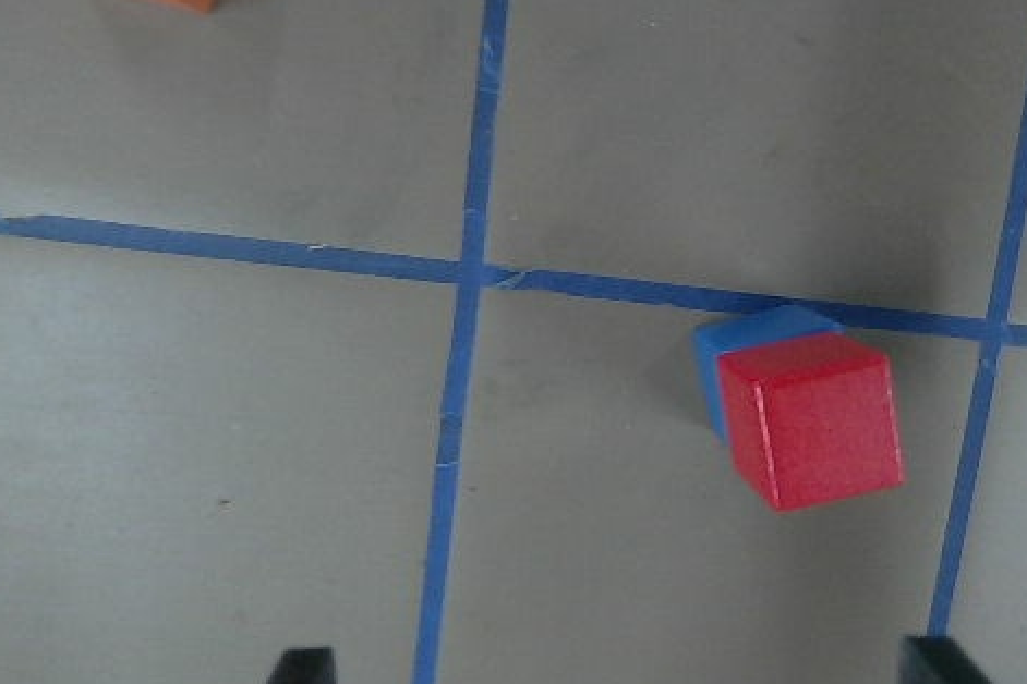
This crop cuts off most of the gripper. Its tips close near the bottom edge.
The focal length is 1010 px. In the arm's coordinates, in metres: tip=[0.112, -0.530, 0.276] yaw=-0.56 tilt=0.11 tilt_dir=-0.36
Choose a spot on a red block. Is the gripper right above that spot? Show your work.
Red block: at (810, 399)
Where the gripper would land: (499, 385)
Offset right in the image ≈ 0.102 m
Offset up in the image ≈ 0.006 m
Image right, in the arm's axes = (cos(yaw), sin(yaw)) = (cos(-0.56), sin(-0.56)) = (0.847, -0.531)
Image up, in the arm's axes = (-sin(yaw), cos(yaw)) = (0.531, 0.847)
Move = offset right · image right + offset up · image up = 0.102 · (0.847, -0.531) + 0.006 · (0.531, 0.847) = (0.090, -0.049) m
New position = tip + move = (0.112, -0.530) + (0.090, -0.049) = (0.202, -0.579) m
Length of the move = √(0.090² + (-0.049)²) = 0.102 m
Lined up (within 0.02 m)? 0.102 ≥ 0.02, so no
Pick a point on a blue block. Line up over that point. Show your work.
Blue block: at (781, 323)
Where the gripper would land: (499, 385)
Offset right in the image ≈ 0.115 m
Offset up in the image ≈ 0.026 m
Image right, in the arm's axes = (cos(yaw), sin(yaw)) = (cos(-0.56), sin(-0.56)) = (0.847, -0.531)
Image up, in the arm's axes = (-sin(yaw), cos(yaw)) = (0.531, 0.847)
Move = offset right · image right + offset up · image up = 0.115 · (0.847, -0.531) + 0.026 · (0.531, 0.847) = (0.111, -0.039) m
New position = tip + move = (0.112, -0.530) + (0.111, -0.039) = (0.223, -0.569) m
Length of the move = √(0.111² + (-0.039)²) = 0.118 m
Lined up already (within 0.02 m)? 0.118 ≥ 0.02, so no
